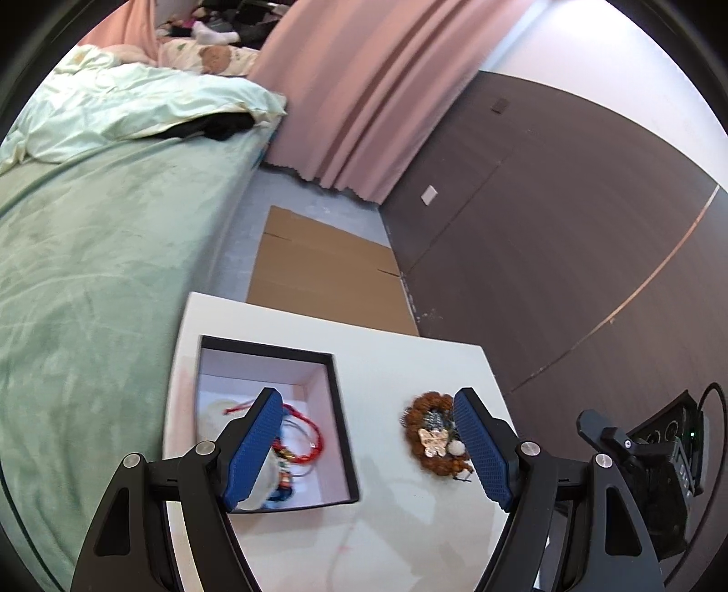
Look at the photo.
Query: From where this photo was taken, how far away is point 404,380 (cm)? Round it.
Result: 32 centimeters
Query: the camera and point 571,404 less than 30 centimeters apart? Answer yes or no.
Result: no
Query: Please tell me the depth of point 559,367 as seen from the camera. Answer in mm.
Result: 608 millimeters
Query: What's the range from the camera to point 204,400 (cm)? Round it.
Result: 19 centimeters
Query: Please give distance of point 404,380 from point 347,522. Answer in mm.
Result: 177 millimeters
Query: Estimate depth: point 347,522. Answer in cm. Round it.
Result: 19 centimeters
